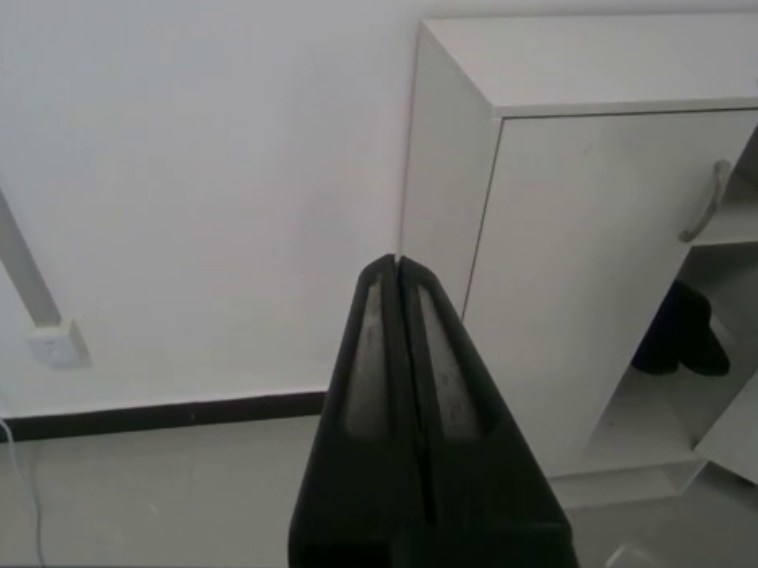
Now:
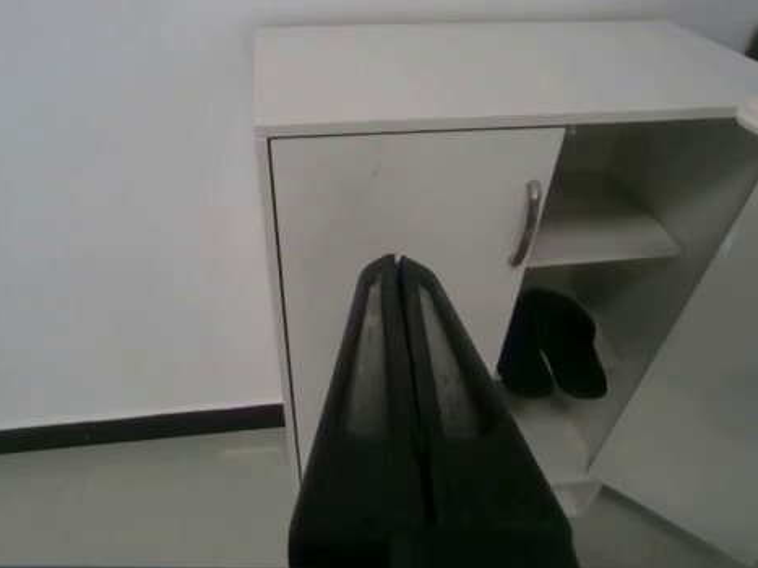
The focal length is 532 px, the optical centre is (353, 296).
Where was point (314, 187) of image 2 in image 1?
[531, 167]
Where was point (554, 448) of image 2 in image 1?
[655, 427]
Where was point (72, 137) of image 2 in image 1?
[231, 124]
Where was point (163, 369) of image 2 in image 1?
[275, 350]
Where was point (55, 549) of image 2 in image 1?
[175, 521]
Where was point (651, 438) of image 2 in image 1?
out of view
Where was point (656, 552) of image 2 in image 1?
[752, 529]
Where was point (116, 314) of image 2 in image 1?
[241, 295]
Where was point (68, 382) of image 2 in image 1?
[186, 362]
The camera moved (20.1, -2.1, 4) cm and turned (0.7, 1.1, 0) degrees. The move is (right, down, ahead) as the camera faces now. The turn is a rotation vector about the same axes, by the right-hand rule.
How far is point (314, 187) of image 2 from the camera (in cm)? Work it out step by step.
Same point in image 1: (531, 167)
Lens distortion: small
With the camera's turn undone = (531, 167) rotated by (-0.7, -1.1, 0) degrees = (519, 175)
Parallax in x = 519 - 314 = 205 px
Pixels from centre = 519 - 353 = 166 px
Depth = (focal length * move right - pixels from centre * move ahead) / parallax = (532 * 20.1 - 166 * 4) / 205 = (10693.2 - 664) / 205 = 10029.2 / 205 = 48.9 cm
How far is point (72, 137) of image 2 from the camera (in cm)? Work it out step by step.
Same point in image 1: (231, 124)
Lens distortion: small
With the camera's turn undone = (231, 124) rotated by (-0.7, -1.1, 0) degrees = (221, 130)
Parallax in x = 221 - 72 = 149 px
Pixels from centre = 221 - 353 = -132 px
Depth = (focal length * move right - pixels from centre * move ahead) / parallax = (532 * 20.1 - (-132) * 4) / 149 = (10693.2 - (-528)) / 149 = 11221.2 / 149 = 75.3 cm
